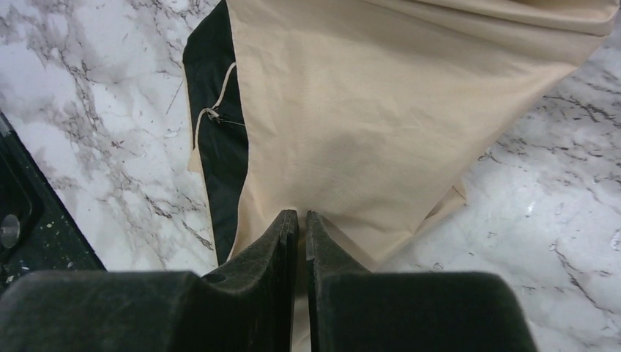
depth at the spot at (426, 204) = 133mm
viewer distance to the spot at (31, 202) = 274mm
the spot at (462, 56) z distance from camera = 125mm
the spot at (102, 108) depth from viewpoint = 258mm
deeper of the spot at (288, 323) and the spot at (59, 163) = the spot at (59, 163)
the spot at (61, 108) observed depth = 282mm
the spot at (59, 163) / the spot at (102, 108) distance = 68mm
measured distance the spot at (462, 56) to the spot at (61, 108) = 325mm
